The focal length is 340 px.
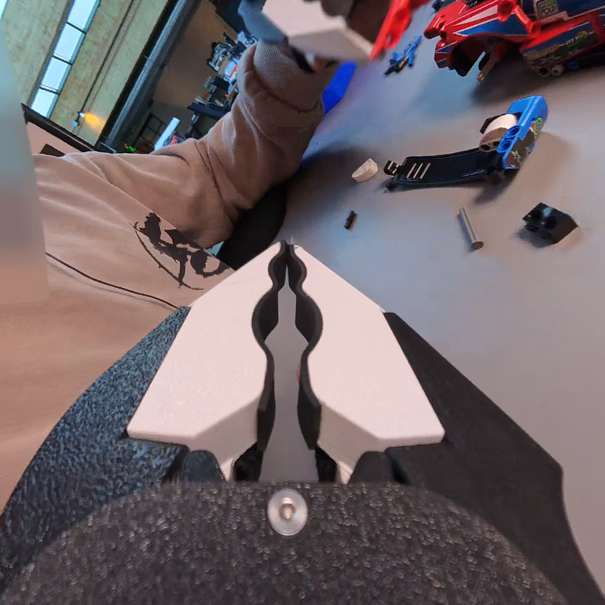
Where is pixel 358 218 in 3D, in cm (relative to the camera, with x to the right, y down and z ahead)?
(4.7, -7.4, 28.4)

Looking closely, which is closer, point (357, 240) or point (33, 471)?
point (33, 471)

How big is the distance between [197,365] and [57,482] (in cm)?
3.1

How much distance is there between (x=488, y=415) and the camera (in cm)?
7.1

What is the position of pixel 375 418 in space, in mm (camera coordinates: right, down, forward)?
(14, 23, 69)

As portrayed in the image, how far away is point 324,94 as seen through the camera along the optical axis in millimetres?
461

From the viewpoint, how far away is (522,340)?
0.14 metres

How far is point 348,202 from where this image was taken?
309 millimetres

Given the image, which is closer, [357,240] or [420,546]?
[420,546]

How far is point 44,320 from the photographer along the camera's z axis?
0.24 meters

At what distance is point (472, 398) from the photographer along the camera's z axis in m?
0.07

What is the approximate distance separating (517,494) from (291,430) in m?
0.18

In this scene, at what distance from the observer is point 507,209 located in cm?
17.1

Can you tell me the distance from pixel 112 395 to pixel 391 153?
28.9 cm

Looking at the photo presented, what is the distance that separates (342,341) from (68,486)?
6.1 centimetres

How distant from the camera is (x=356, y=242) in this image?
0.27 metres

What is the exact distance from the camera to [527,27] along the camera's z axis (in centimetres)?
16.8

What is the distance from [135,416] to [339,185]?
32.1 cm

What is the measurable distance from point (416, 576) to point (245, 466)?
21.2 cm

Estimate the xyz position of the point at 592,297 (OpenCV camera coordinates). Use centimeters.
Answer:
(10.5, -0.3, 12.6)
